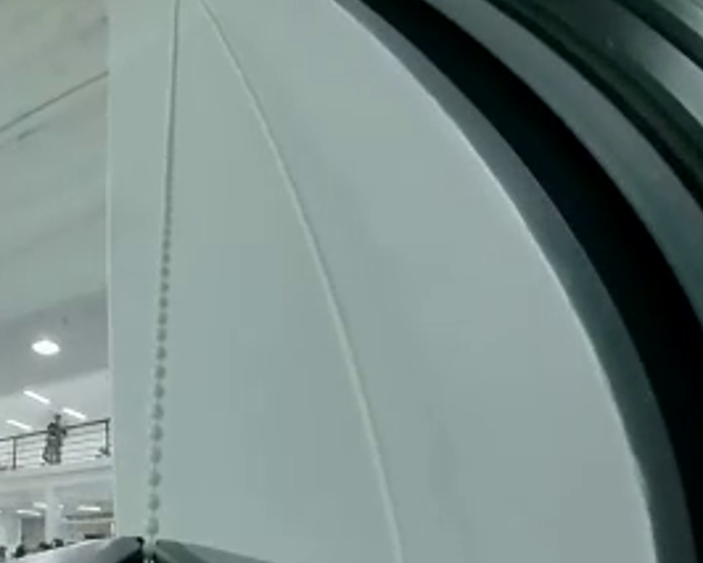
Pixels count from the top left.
From the lens, the spot at pixel 25,125 is about 1.14 m away.
In camera coordinates, the spot at pixel 91,88 has a depth of 1.18 m.
The distance between the lens and the spot at pixel 9,11 is 0.85 m.
